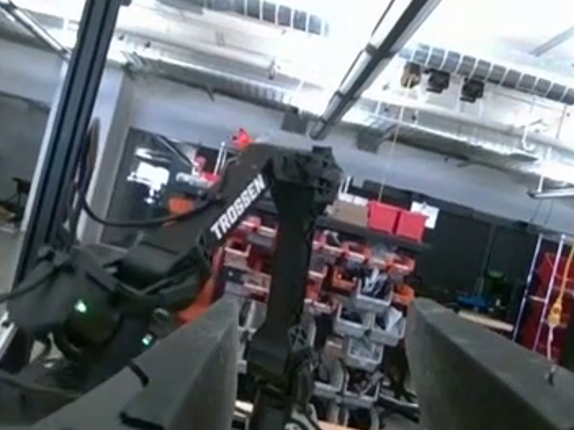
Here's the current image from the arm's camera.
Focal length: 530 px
### What's the distance from my viewpoint to point (95, 362) (m)? Leave out the unit.
0.44

### is point (365, 278) closer than 1.4 metres to the camera
No.

### How much more depth does point (537, 139) have than point (213, 229) (m)? Leave out the unit.
4.08

### Please estimate how far point (399, 427) lies from point (537, 139). (in m) Leave out the unit.
3.04

### Could you estimate how far point (399, 427) is from the camera (m)? Leave out the unit.
2.66

### How much is the distance from point (381, 183) to point (368, 290) (m)? Leave out the unit.
2.68

### Depth comparison between point (368, 290) and point (381, 183): which is farther?
point (381, 183)

